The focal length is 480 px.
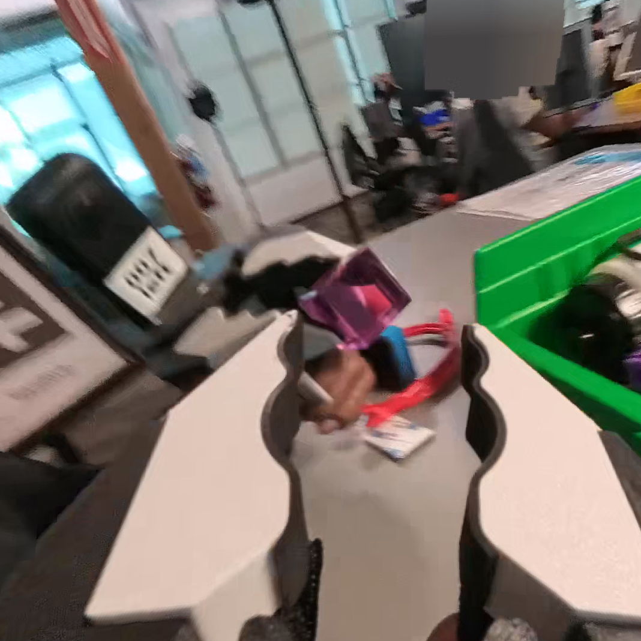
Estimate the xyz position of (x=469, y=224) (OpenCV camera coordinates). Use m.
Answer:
(0.239, -0.145, 0.747)

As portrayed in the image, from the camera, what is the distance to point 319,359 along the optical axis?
0.867 ft

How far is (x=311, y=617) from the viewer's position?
0.22 m

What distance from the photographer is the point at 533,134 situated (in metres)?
2.19

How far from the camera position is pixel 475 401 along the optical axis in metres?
0.10

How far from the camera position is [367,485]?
0.30 meters

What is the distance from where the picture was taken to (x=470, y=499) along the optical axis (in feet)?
0.24

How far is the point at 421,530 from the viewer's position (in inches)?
9.62

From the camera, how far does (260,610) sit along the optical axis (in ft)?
0.22

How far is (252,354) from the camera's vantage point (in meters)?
0.12
